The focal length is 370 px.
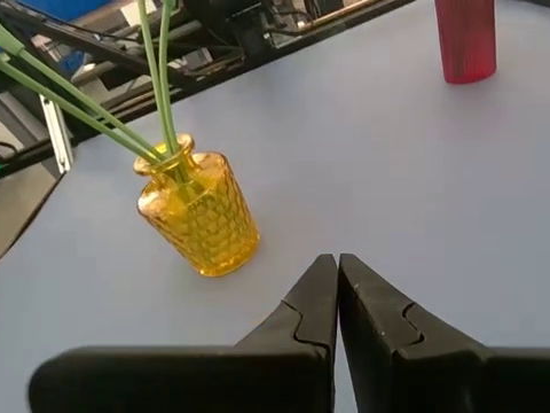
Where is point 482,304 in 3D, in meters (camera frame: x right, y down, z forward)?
(0.114, 0.054, 0.194)

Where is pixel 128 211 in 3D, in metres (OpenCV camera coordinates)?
(-0.167, 0.006, 0.437)

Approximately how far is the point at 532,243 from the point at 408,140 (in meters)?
0.15

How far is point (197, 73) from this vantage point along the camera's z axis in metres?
0.70

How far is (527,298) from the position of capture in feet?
0.61

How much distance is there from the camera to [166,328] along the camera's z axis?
27.5 centimetres

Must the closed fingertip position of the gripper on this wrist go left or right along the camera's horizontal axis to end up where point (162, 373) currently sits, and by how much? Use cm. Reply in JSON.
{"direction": "left", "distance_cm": 2.9}

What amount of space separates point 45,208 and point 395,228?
1.638ft

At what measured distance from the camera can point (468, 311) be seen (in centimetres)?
19.5

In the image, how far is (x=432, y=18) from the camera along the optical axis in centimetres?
53.2

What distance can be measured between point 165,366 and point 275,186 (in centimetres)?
32.7

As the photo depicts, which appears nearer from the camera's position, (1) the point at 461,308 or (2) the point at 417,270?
(1) the point at 461,308

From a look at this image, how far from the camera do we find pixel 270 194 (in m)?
0.35

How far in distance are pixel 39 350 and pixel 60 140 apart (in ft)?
1.46

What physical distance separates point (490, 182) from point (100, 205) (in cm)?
43.4

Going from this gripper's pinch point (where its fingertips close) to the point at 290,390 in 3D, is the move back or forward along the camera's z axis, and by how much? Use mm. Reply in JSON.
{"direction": "back", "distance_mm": 73}

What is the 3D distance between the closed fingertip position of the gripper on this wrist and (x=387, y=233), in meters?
0.16

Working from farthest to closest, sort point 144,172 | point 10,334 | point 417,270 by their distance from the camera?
point 10,334, point 144,172, point 417,270

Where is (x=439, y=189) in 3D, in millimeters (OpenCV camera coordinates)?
(125, -13, 272)

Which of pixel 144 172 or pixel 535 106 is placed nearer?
pixel 144 172

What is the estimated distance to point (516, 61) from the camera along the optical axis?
36.3 centimetres

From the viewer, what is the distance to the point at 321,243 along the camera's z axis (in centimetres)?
27.8

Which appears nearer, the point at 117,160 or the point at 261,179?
the point at 261,179

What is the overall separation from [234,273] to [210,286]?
0.068 feet

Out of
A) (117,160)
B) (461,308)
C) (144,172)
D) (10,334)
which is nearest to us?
(461,308)

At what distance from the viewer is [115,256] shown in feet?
1.24

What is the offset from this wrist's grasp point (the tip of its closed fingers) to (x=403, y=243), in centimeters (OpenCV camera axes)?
(6.9, 0.6, 13.9)
